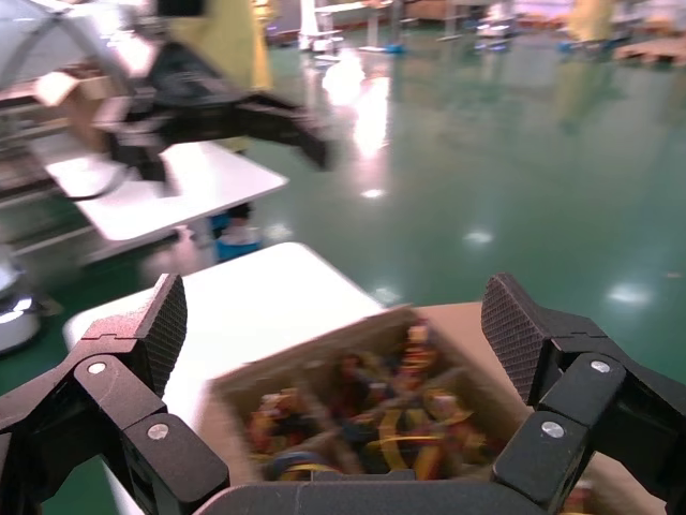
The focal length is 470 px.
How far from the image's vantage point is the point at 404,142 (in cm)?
334.6

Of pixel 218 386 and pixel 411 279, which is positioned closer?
pixel 218 386

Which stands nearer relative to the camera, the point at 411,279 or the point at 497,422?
the point at 497,422

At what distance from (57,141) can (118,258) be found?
58.4 cm

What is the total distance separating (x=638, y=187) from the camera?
8.998 feet

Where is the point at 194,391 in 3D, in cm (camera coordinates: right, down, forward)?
(-23.5, 21.1, 71.9)

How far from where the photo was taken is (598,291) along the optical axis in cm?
193.6

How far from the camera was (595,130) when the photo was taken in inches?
139.78

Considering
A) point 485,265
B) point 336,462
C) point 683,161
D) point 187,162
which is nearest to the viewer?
point 336,462

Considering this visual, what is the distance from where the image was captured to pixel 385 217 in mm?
2443

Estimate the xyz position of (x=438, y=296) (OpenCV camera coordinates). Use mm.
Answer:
(378, 157, 1905)

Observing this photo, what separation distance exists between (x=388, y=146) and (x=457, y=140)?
0.501 m

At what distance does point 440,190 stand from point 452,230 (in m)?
0.437

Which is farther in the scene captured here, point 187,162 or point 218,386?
point 187,162

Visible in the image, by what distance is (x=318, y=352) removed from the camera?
49.5cm

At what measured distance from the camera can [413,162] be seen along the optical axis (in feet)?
9.946

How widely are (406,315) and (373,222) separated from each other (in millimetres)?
1883

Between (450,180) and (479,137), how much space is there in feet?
2.661

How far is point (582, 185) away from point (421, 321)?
8.617 ft

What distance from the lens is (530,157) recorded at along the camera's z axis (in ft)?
10.223

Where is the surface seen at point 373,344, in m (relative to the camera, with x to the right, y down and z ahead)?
(0.033, 0.096, 0.518)

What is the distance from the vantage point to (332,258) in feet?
6.991

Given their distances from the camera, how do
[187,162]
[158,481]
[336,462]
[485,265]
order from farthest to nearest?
[485,265] → [187,162] → [336,462] → [158,481]
